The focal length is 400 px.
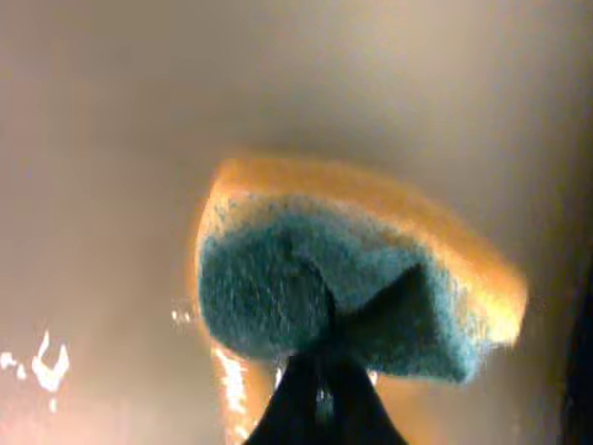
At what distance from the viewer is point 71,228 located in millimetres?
103

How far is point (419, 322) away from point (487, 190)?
3.5 cm

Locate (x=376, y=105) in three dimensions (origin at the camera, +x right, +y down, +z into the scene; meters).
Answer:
(0.018, -0.026, 0.089)

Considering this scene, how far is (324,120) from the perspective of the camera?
0.091 meters

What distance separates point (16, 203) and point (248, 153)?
5.8 centimetres

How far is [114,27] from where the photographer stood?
3.63 inches

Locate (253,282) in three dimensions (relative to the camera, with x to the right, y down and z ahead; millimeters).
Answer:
(-10, 14, 98)

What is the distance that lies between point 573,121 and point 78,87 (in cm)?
11.4

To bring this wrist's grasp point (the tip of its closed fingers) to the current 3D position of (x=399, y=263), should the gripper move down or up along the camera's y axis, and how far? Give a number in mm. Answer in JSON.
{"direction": "up", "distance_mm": 24}

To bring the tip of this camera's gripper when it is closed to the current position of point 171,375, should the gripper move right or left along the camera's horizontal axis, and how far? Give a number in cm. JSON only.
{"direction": "left", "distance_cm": 4.0}

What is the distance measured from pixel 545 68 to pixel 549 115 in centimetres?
1.0

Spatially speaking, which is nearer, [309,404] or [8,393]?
[309,404]

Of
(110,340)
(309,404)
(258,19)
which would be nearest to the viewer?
(309,404)

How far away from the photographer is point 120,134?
0.097 meters

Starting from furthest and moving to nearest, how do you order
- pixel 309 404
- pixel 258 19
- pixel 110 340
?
pixel 110 340 > pixel 258 19 > pixel 309 404

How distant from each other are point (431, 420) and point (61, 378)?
0.100 meters

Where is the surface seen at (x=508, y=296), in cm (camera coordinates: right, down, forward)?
(5.3, 1.9, 9.6)

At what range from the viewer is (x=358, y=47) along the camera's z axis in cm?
8.7

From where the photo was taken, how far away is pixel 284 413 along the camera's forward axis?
0.213ft

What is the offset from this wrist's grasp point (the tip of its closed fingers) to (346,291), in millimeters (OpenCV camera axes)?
(5, -18, -1)

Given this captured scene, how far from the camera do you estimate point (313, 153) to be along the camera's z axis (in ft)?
0.308

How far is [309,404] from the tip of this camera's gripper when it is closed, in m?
0.028

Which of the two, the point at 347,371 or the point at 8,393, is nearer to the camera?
the point at 347,371

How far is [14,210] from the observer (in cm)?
10.3

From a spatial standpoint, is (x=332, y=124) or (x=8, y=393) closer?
(x=332, y=124)

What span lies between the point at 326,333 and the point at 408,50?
6.7 centimetres

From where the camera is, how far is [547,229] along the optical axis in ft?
0.303
